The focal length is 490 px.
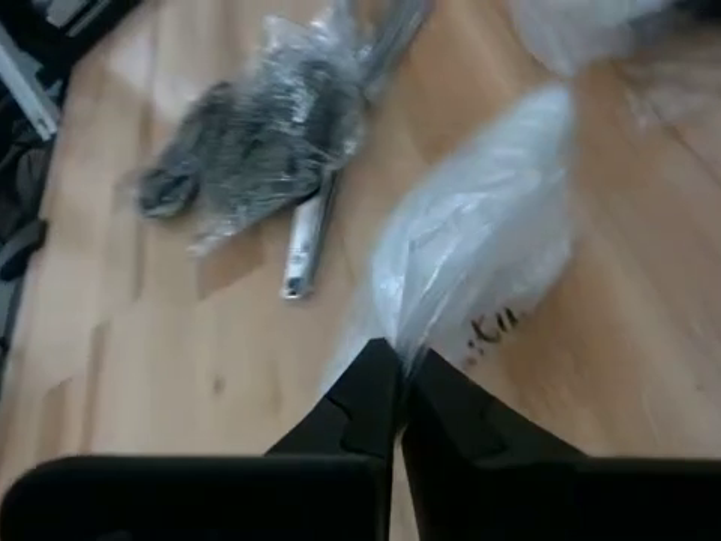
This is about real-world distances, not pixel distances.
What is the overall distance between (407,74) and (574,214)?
11.4 centimetres

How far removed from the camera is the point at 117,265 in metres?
0.306

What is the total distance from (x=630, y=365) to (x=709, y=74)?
0.098 m

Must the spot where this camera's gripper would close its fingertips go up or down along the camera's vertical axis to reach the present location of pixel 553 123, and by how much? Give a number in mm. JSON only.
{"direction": "up", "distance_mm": 61}

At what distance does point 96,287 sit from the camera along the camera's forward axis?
0.308 m

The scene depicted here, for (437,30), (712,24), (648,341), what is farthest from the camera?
(437,30)

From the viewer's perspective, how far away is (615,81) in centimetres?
17.3

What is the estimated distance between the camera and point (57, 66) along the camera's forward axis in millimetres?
526

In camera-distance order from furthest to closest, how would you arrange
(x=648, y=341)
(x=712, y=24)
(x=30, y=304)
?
1. (x=30, y=304)
2. (x=712, y=24)
3. (x=648, y=341)

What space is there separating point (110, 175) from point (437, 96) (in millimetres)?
271

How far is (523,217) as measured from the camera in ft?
0.412

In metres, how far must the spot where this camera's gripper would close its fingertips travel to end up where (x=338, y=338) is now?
0.084

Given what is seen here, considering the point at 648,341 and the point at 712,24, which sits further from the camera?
the point at 712,24

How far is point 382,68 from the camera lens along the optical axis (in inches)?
9.16

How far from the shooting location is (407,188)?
20.4 cm

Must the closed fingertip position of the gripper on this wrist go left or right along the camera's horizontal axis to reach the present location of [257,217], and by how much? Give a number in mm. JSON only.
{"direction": "left", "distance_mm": 57}

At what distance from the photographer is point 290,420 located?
0.188 metres

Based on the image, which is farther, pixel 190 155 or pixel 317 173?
pixel 190 155

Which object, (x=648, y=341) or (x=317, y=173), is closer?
(x=648, y=341)

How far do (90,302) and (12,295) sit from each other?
122 millimetres

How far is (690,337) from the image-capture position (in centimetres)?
13.0

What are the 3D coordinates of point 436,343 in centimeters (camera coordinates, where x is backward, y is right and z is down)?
(-10.9, 1.7, 1.6)

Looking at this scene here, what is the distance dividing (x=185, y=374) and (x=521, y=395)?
15.6cm

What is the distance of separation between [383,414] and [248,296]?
0.169m

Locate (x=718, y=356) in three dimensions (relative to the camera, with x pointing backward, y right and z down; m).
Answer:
(-0.125, 0.092, 0.022)

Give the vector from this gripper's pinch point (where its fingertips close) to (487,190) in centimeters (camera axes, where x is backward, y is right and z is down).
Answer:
(-1.9, 2.5, -4.0)

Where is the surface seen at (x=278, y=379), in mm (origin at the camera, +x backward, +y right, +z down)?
(-199, -34, 45)
